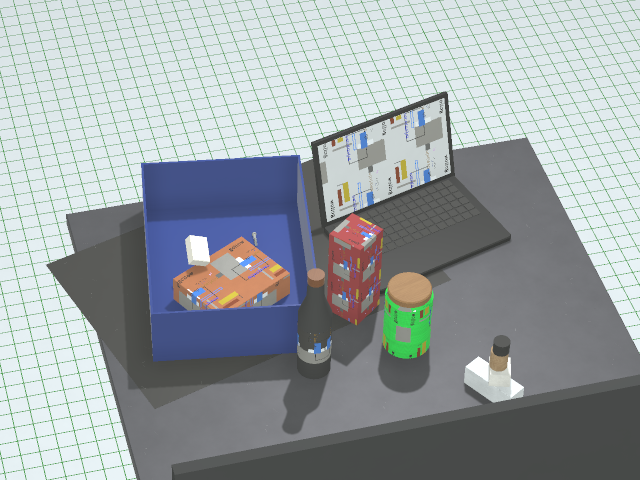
How far from the camera would you say the block @ (481, 383) is? (Unit: m) 3.8
Checking: how far is the point at (40, 279) from my camera right now? (Unit: m) 5.2
Report the depth value at the box @ (232, 280). (Unit: m) 3.9
The jar @ (407, 315) is how far from the point at (403, 57)? (Unit: m) 2.1
Camera distance of the jar @ (407, 315)? (Unit: m) 3.8
Length of the straight line joining the bottle @ (314, 329) and the point at (257, 264)? (Unit: m) 0.3
How far does the bottle @ (314, 329) lie from the point of view of this shot? (Unit: m) 3.7
